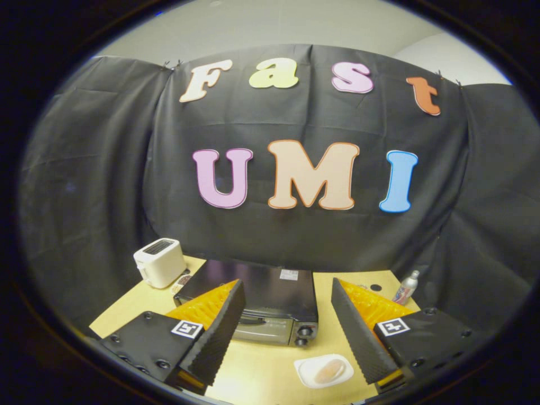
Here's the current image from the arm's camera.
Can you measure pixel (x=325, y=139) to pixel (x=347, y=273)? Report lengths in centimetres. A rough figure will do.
68
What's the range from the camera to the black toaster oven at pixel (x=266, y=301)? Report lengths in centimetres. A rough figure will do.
35
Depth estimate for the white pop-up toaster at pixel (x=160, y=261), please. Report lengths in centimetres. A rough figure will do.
57
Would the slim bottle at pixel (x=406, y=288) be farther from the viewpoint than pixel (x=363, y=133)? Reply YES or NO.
NO
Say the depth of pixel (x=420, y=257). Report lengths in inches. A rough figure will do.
27
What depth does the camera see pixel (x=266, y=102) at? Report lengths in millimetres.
661
